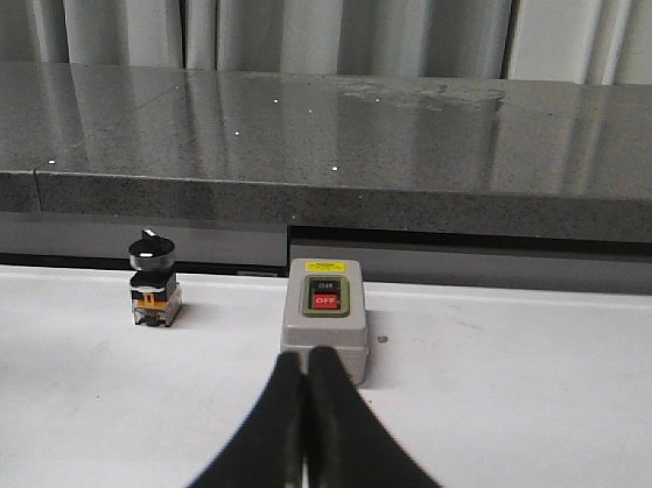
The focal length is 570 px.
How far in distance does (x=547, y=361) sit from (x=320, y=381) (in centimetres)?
38.6

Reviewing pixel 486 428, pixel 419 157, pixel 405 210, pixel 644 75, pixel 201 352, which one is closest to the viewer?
pixel 486 428

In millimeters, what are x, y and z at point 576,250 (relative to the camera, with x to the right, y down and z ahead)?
(225, 6, 528)

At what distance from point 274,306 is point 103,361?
145 mm

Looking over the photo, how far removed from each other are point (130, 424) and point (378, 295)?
0.796 ft

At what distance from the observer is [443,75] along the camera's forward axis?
3.566 ft

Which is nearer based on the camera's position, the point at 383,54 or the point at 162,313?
the point at 162,313

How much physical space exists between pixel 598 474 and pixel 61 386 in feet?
1.129

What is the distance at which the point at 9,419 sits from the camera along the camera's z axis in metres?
0.360

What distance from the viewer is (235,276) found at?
1.785ft

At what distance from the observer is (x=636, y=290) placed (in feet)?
1.773

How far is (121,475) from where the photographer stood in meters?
0.326

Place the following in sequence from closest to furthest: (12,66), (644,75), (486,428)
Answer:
(486,428) < (12,66) < (644,75)

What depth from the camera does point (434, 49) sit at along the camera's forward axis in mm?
1054

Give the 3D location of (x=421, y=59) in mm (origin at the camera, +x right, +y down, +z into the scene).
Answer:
(173, -334, 1049)

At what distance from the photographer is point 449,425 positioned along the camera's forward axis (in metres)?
0.374

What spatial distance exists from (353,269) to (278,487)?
38.7 cm

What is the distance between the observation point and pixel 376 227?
509 mm

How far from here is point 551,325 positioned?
1.591 feet

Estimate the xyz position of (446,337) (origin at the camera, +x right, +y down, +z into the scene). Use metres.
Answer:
(0.096, 0.074, 0.463)

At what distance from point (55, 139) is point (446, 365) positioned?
1.475ft

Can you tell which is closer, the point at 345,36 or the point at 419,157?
the point at 419,157
